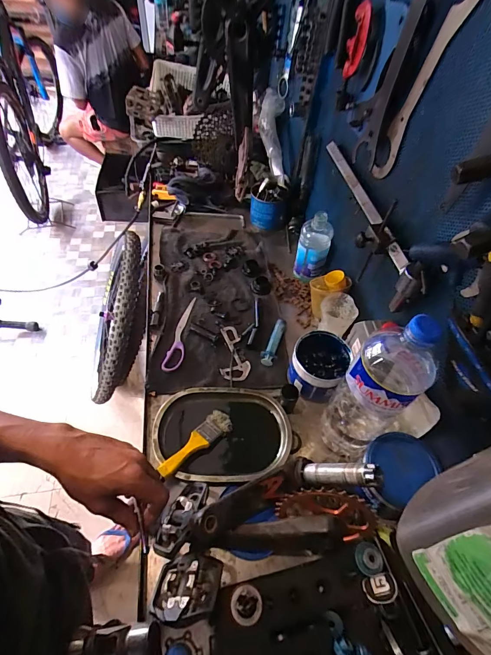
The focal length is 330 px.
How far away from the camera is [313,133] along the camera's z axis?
75.0 cm

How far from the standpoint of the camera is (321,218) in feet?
2.315

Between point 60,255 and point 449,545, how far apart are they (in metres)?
2.355

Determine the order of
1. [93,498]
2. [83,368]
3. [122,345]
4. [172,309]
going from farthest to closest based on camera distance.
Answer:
[83,368], [122,345], [172,309], [93,498]

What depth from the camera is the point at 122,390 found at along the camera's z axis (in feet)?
4.909

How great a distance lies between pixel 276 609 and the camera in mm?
400

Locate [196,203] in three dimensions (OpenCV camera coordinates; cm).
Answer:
(-14.0, -35.4, 94.9)

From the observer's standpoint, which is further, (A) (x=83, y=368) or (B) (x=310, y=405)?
(A) (x=83, y=368)

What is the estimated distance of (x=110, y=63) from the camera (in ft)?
6.053

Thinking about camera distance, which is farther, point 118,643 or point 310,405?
point 310,405

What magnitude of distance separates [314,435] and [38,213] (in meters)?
2.155

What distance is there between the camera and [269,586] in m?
0.411

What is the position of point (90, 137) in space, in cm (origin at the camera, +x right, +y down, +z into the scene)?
(-101.9, -125.0, 219.4)

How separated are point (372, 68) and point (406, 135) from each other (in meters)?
0.145

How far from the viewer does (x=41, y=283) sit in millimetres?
1933

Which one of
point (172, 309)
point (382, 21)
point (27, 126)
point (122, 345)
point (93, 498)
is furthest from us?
point (27, 126)

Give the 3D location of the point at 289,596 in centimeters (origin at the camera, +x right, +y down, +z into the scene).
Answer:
(5.4, 33.2, 41.1)

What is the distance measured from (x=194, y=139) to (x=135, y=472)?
3.175 feet

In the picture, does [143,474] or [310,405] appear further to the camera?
[310,405]

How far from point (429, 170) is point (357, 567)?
546 millimetres

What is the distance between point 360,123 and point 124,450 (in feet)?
2.080

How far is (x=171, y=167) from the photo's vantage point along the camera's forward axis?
101.9 centimetres

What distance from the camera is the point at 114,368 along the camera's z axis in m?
1.103
